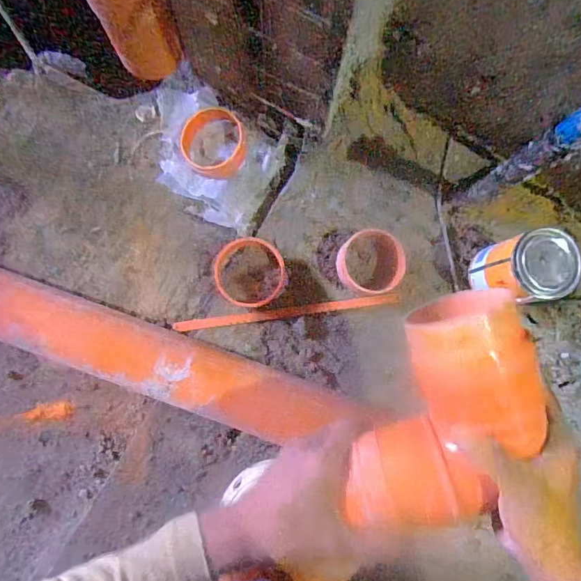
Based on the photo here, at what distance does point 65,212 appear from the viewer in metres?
0.577

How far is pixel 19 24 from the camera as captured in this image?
651mm

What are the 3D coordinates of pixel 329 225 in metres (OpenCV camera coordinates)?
(0.054, -0.088, 0.569)

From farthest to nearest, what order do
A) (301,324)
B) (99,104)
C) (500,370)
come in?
(99,104)
(301,324)
(500,370)

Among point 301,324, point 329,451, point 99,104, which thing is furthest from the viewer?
point 99,104

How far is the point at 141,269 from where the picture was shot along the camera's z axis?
1.903 feet

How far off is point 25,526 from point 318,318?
47.9cm

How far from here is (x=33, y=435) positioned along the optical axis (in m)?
0.553

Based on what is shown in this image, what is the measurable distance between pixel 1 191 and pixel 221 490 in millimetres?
502

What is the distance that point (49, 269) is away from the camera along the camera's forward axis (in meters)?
0.571

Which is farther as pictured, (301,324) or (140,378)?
(301,324)

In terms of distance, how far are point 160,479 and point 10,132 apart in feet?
1.702

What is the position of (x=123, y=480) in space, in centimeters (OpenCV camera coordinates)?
(-21.5, 24.5, 52.5)

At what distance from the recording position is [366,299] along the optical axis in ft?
1.841

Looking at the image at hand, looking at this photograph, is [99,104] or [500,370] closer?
[500,370]

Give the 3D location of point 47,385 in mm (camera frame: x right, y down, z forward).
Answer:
(-330, 130, 559)

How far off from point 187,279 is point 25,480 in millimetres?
343

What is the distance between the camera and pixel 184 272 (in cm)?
58.3

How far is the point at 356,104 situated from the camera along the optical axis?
0.566m

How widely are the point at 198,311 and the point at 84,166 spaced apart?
255 millimetres

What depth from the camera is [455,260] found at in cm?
56.4

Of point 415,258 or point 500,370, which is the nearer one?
point 500,370

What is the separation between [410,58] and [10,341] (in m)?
0.597
